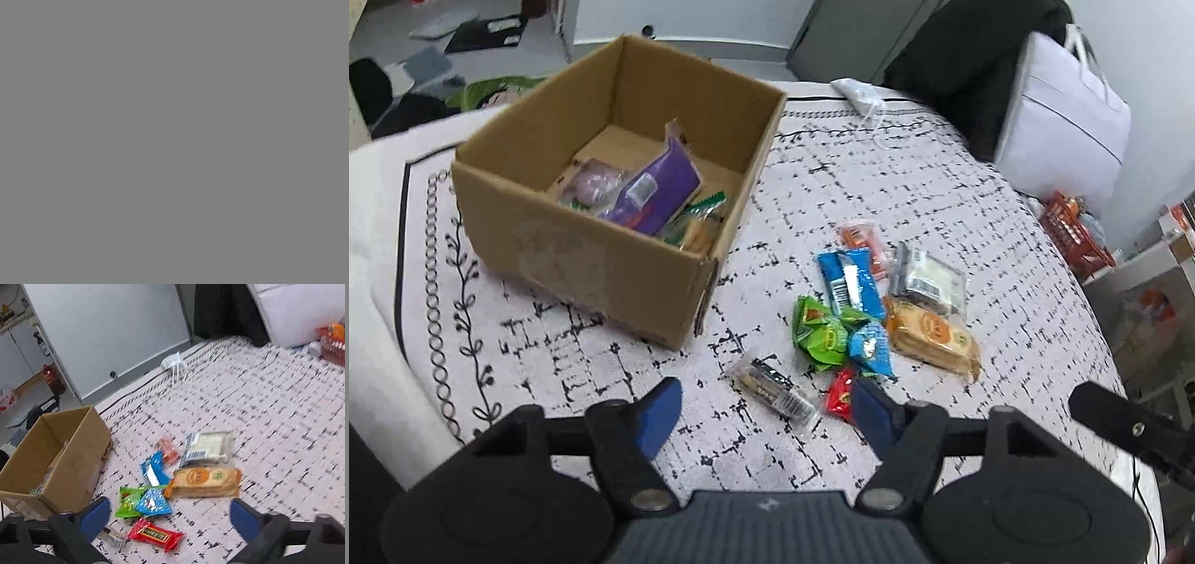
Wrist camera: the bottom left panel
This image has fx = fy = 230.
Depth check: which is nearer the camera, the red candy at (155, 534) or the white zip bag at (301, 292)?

The red candy.

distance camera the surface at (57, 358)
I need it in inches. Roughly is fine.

52in.

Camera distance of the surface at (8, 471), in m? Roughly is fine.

0.34m.

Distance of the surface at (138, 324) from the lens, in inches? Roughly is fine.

57in.

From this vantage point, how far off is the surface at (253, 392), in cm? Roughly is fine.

43cm.

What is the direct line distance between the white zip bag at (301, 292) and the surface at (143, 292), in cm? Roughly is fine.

116cm.

